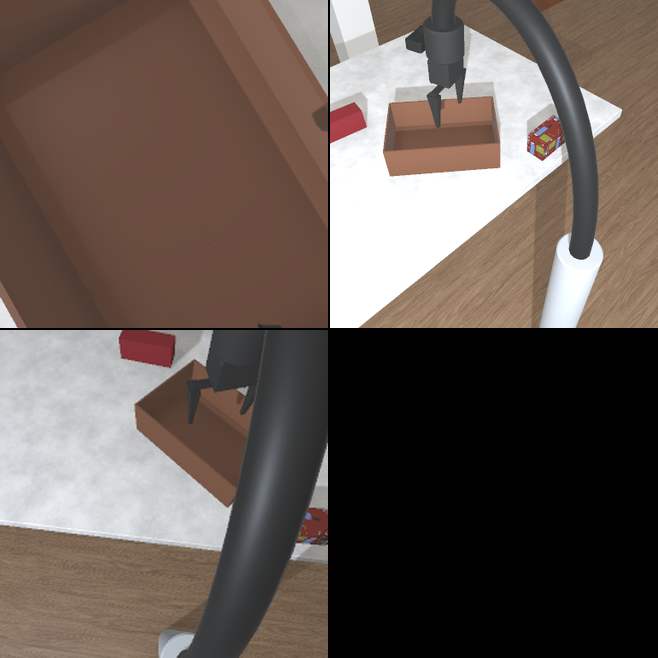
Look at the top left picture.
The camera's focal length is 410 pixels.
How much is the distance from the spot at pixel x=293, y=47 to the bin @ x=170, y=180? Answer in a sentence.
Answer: From the spot at pixel x=293, y=47 to the bin @ x=170, y=180 it is 120 mm.
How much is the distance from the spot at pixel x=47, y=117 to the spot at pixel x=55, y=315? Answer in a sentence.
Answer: From the spot at pixel x=47, y=117 to the spot at pixel x=55, y=315 it is 118 mm.
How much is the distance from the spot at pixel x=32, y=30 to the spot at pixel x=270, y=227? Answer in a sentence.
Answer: From the spot at pixel x=32, y=30 to the spot at pixel x=270, y=227 it is 186 mm.
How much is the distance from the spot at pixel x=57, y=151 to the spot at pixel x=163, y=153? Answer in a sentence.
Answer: From the spot at pixel x=57, y=151 to the spot at pixel x=163, y=153 it is 68 mm.
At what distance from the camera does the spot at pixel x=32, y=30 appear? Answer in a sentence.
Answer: In this image, the depth of the spot at pixel x=32, y=30 is roughly 237 mm.
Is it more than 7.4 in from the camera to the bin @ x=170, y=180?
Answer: yep
